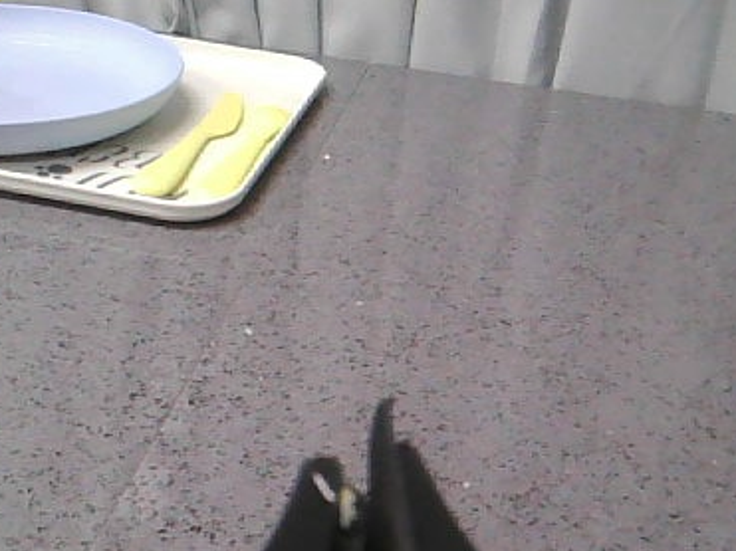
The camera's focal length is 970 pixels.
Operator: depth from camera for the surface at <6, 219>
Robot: approx. 0.479 metres
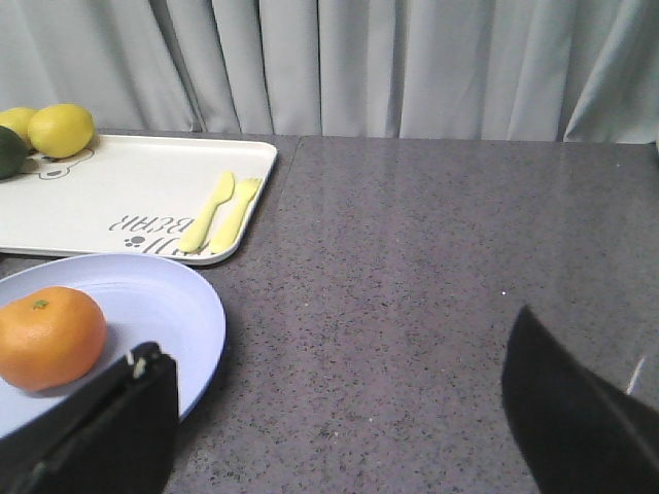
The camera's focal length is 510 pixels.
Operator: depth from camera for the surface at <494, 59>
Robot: approx. 0.658 metres
